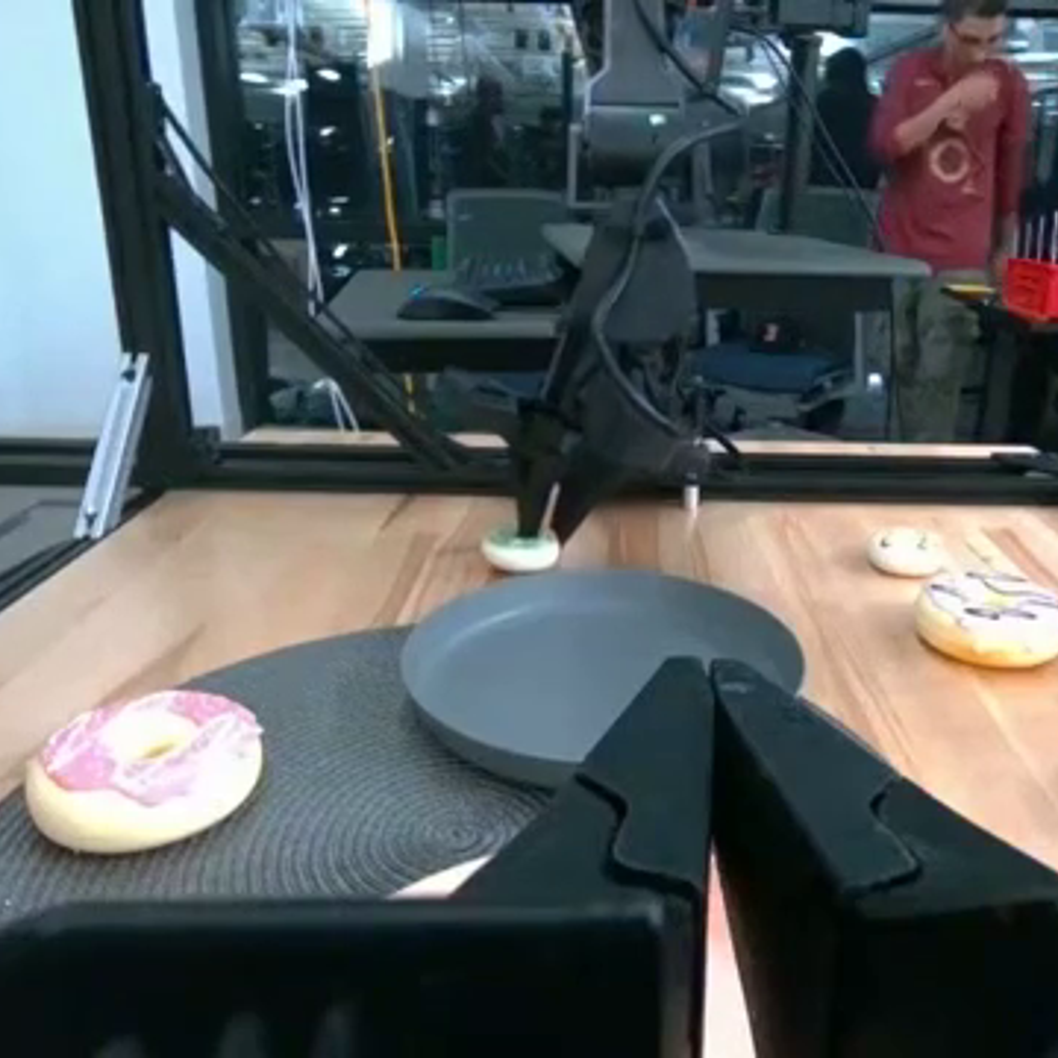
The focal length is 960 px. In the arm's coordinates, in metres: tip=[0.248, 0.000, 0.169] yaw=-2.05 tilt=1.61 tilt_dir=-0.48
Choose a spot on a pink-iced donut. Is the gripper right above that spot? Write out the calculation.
Pink-iced donut: pixel (148, 768)
Going straight down, the gripper lands: below the picture
Gap right in the picture ≈ -0.188 m
Gap up in the picture ≈ 0.212 m
Picture right, in the arm's axes = (cos(yaw), sin(yaw)) = (cos(-2.05), sin(-2.05)) = (-0.461, -0.887)
Picture up, in the arm's axes = (-sin(yaw), cos(yaw)) = (0.887, -0.461)
Move = gap right · picture right + gap up · picture up = -0.188 · (-0.461, -0.887) + 0.212 · (0.887, -0.461) = (0.275, 0.069) m
Target = tip + move = (0.248, 0.000) + (0.275, 0.069) = (0.523, 0.069) m
Length of the move = √(0.275² + 0.069²) = 0.284 m
Lined up (within 0.02 m)? 0.284 ≥ 0.02, so no
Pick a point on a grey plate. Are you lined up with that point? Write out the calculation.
Grey plate: pixel (539, 650)
Going straight down, the gripper lands: below the picture
Gap right in the picture ≈ -0.053 m
Gap up in the picture ≈ 0.357 m
Picture right, in the arm's axes = (cos(yaw), sin(yaw)) = (cos(-2.05), sin(-2.05)) = (-0.461, -0.887)
Picture up, in the arm's axes = (-sin(yaw), cos(yaw)) = (0.887, -0.461)
Move = gap right · picture right + gap up · picture up = -0.053 · (-0.461, -0.887) + 0.357 · (0.887, -0.461) = (0.341, -0.118) m
Target = tip + move = (0.248, 0.000) + (0.341, -0.118) = (0.589, -0.118) m
Length of the move = √(0.341² + (-0.118)²) = 0.361 m
Lined up (within 0.02 m)? 0.361 ≥ 0.02, so no
